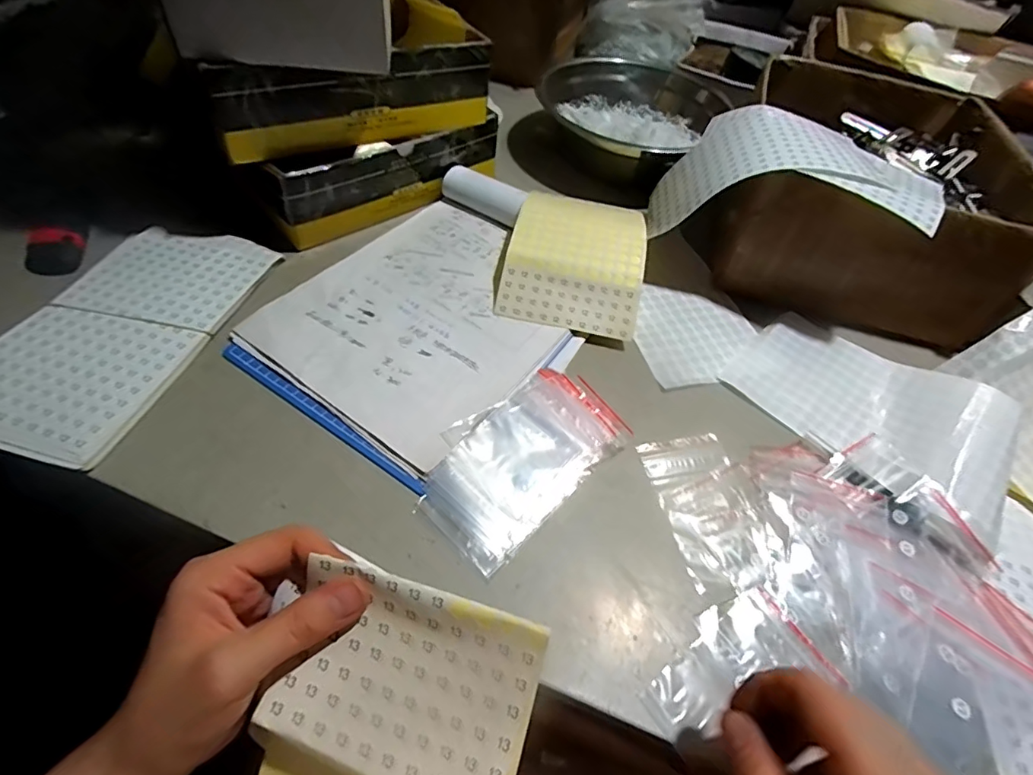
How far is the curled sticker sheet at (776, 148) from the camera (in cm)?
49.0
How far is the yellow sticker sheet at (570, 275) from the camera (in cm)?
47.7
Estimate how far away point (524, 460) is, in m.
0.36
